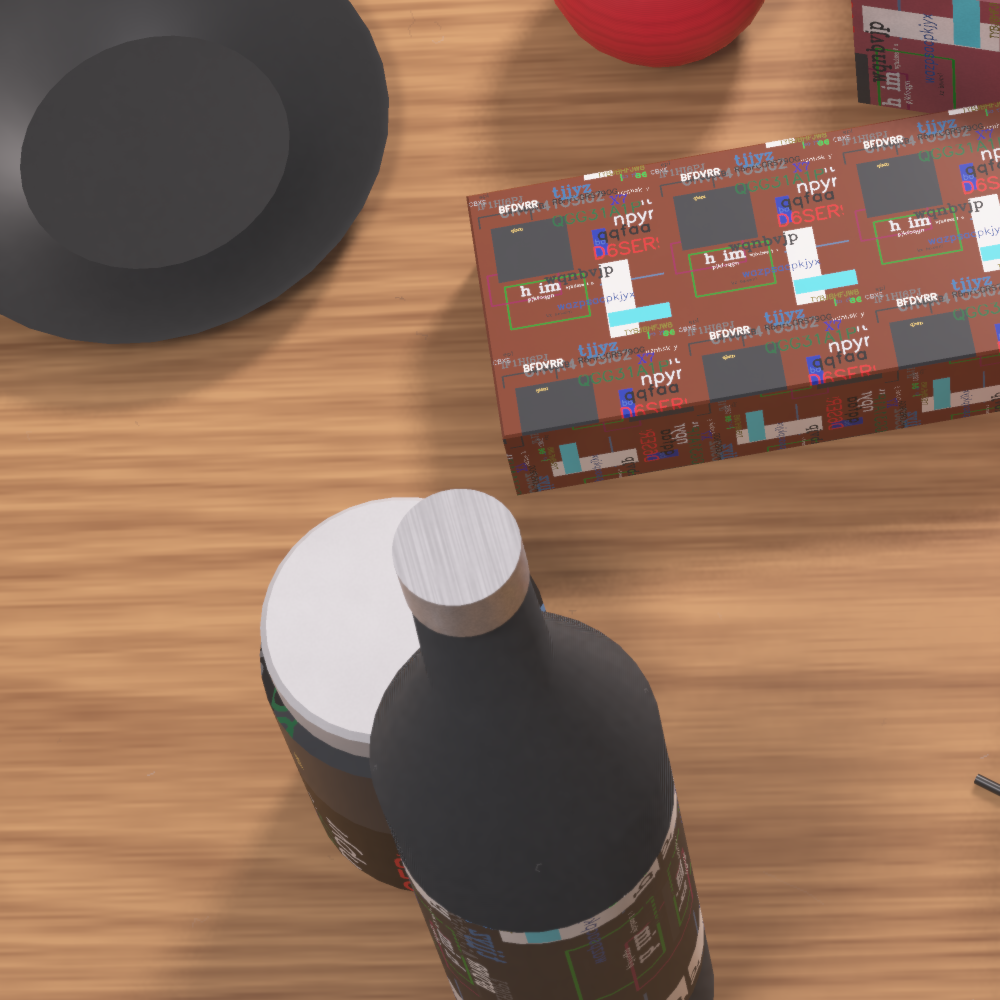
<question>I need to know: is the bottle near column 529, row 781 over 0.4 m from the camera?</question>
<answer>Yes</answer>
<question>I need to know: is the plate near column 177, row 157 over 0.5 m from the camera?</question>
<answer>Yes</answer>
<question>I need to know: is the spot at pixel column 187, row 28 over 0.96 m from the camera?</question>
<answer>Yes</answer>
<question>I need to know: is the spot at pixel column 335, row 569 over 2 m from the camera?</question>
<answer>No</answer>
<question>I need to know: is the spot at pixel column 202, row 150 over 2 m from the camera?</question>
<answer>No</answer>
<question>I need to know: is the spot at pixel column 734, row 265 over 0.7 m from the camera?</question>
<answer>Yes</answer>
<question>What's the z-distance of the spot at pixel column 163, row 172 from the camera (meters)?</question>
<answer>1.28</answer>
